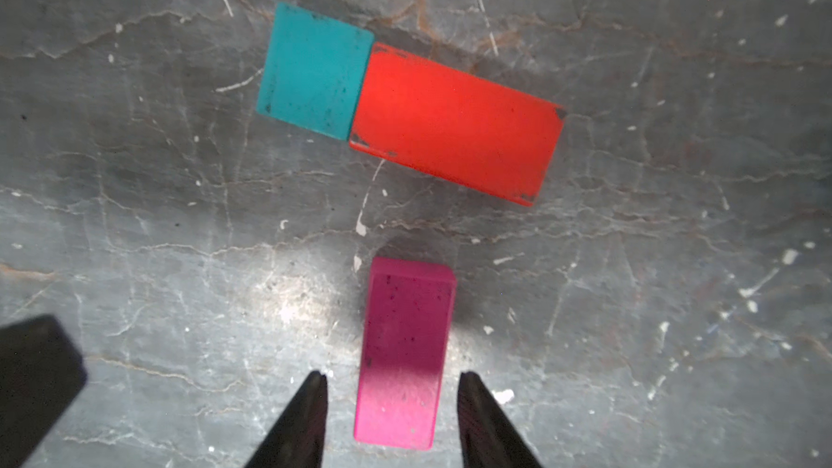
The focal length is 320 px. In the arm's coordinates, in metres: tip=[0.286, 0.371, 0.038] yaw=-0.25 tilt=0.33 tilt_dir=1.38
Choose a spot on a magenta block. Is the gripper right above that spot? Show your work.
Magenta block: at (406, 347)
Where the gripper would land: (399, 366)
Gap right in the image ~ 0.002 m
Gap up in the image ~ 0.006 m
Image right, in the arm's axes = (cos(yaw), sin(yaw)) = (cos(-0.25), sin(-0.25)) = (0.969, -0.247)
Image up, in the arm's axes = (-sin(yaw), cos(yaw)) = (0.247, 0.969)
Move = gap right * image right + gap up * image up = 0.002 * (0.969, -0.247) + 0.006 * (0.247, 0.969) = (0.003, 0.005) m
Goal = tip + move = (0.286, 0.371) + (0.003, 0.005) = (0.289, 0.376) m
Distance to move = sqrt(0.003**2 + 0.005**2) = 0.006 m
Lined up (within 0.02 m)? 0.006 < 0.02, so yes
